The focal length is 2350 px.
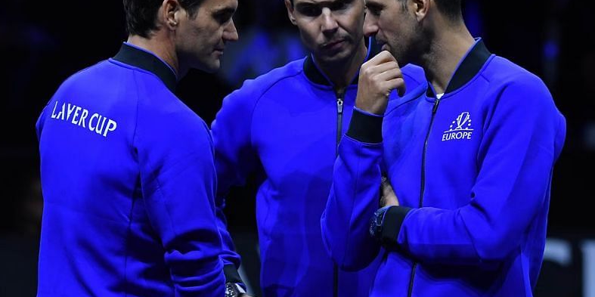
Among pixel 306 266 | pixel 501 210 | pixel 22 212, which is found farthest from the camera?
pixel 22 212

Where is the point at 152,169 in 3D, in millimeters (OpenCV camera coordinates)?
(-351, 51, 5671)

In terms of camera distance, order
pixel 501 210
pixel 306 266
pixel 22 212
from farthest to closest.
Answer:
1. pixel 22 212
2. pixel 306 266
3. pixel 501 210

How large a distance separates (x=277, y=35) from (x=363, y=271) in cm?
965

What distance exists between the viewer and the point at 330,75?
7192mm

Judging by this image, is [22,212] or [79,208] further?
[22,212]

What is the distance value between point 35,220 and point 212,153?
394 inches

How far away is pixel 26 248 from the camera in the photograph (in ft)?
50.9

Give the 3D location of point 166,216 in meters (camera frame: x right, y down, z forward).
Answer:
(-0.32, 0.16, 5.66)

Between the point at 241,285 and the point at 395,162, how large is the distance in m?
1.15

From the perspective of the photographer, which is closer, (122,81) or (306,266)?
(122,81)

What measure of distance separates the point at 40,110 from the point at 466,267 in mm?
11385

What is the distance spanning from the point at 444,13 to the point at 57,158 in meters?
1.06

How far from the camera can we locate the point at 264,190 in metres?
7.23

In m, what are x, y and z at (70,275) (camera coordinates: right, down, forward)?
(-0.56, 0.31, 5.81)

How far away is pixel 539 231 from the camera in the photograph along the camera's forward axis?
19.3ft

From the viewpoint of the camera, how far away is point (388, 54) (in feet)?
19.7

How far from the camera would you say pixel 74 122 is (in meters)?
5.89

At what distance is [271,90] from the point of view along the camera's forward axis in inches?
289

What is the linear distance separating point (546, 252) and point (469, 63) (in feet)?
31.2

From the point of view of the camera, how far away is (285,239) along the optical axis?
703 cm

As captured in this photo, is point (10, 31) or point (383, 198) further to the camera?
point (10, 31)

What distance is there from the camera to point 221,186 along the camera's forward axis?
24.4ft
